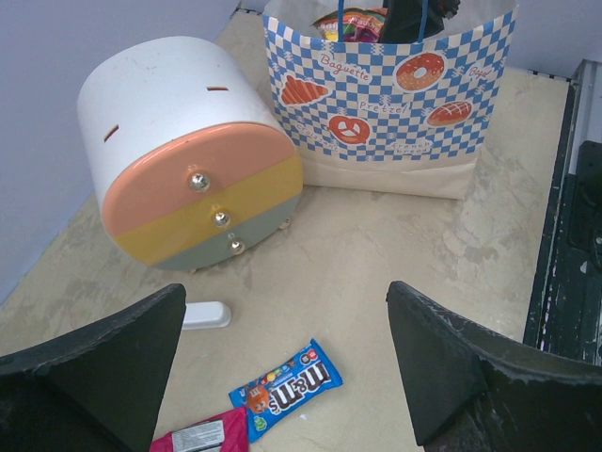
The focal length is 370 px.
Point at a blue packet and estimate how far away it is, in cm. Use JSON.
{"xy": [270, 397], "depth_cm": 44.3}
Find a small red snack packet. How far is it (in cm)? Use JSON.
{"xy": [222, 432], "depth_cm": 43.5}
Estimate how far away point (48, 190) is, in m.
0.58
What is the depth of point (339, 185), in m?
0.56
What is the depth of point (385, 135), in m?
0.43
